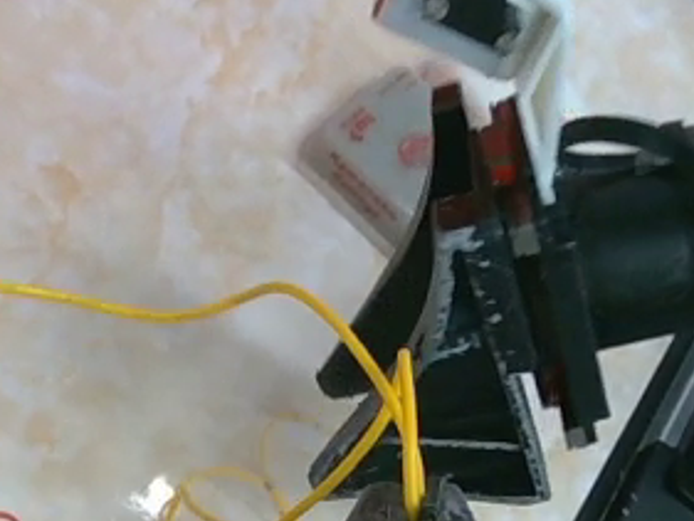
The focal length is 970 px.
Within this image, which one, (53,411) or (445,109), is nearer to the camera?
(445,109)

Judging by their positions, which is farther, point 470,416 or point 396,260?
point 396,260

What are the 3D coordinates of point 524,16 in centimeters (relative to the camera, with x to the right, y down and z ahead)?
(4.4, -5.9, 24.3)

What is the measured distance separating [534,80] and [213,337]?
0.218m

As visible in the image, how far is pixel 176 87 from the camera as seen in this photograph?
47.6 centimetres

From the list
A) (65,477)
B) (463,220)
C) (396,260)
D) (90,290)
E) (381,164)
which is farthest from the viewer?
(381,164)

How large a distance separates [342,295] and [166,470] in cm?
12.0

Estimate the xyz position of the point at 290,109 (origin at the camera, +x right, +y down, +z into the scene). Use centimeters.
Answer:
(-2.8, -7.4, 49.6)

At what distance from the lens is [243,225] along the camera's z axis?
454mm

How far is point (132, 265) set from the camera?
424 mm

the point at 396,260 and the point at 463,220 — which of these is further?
the point at 396,260

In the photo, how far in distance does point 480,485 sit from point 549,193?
102 millimetres

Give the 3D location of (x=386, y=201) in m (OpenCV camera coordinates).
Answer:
(0.019, -0.027, 0.462)

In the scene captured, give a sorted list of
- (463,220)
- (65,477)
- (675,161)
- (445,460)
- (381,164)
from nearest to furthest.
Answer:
(463,220) → (675,161) → (445,460) → (65,477) → (381,164)

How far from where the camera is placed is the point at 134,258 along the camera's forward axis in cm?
42.6

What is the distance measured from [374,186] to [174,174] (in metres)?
0.092

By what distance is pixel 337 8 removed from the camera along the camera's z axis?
539mm

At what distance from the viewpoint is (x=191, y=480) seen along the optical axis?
38.9cm

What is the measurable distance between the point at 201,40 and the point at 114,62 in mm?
47

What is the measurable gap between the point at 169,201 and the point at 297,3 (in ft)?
0.482

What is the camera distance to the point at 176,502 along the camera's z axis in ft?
1.255

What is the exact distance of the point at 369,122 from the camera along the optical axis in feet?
1.553

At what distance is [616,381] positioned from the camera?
0.497 meters
